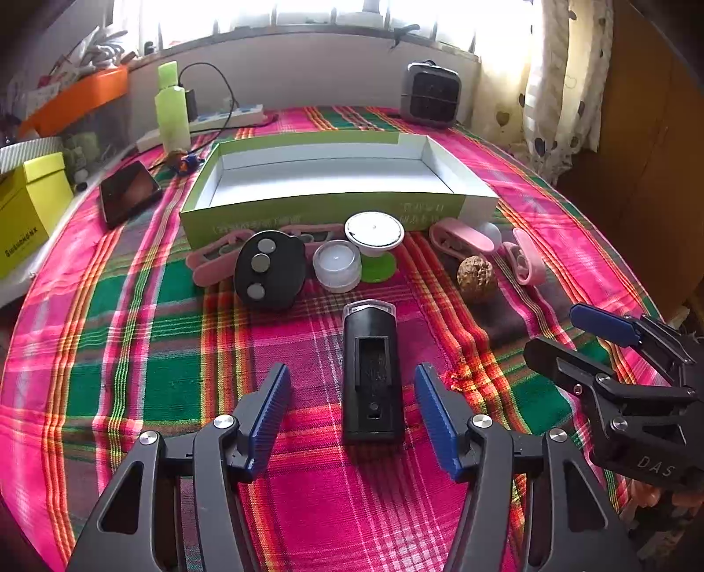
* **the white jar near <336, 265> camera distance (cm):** 14.8
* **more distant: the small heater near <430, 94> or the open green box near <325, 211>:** small heater
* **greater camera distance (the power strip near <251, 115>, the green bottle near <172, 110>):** power strip
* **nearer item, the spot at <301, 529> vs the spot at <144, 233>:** spot at <301, 529>
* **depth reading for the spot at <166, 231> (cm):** 18.8
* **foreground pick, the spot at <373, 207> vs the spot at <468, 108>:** spot at <373, 207>
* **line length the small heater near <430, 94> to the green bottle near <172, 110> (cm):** 44.3
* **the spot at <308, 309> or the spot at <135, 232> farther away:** spot at <135, 232>
